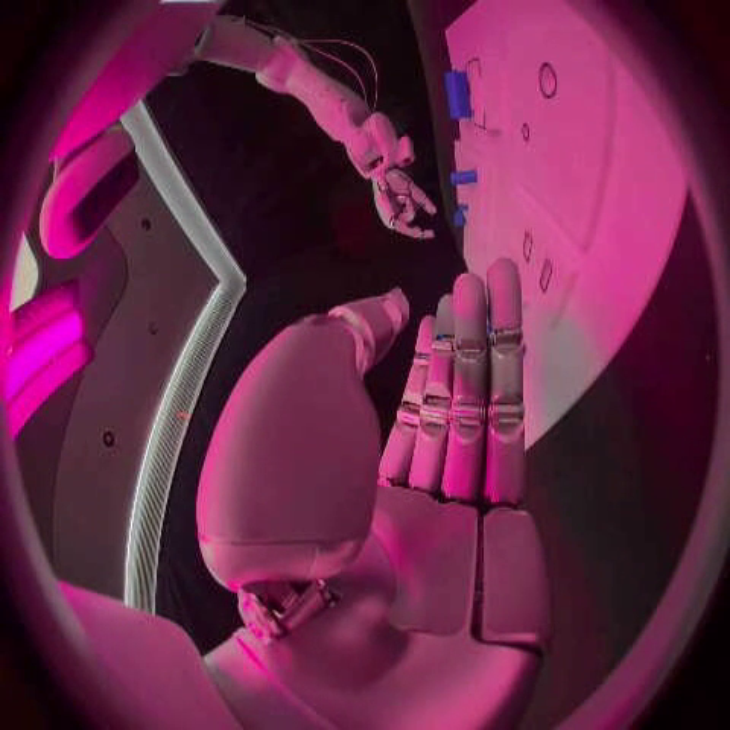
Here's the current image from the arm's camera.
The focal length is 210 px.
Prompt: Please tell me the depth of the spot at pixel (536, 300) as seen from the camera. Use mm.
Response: Looks like 157mm.

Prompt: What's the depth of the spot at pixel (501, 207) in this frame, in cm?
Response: 18.7cm from the camera.

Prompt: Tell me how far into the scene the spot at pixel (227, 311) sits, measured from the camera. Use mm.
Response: Depth: 1367mm.

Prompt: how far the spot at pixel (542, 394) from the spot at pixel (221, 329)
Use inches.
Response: Somewhere around 68.1in.

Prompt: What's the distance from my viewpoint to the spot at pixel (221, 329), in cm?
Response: Somewhere near 130.6cm.

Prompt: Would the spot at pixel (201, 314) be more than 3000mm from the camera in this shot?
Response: no

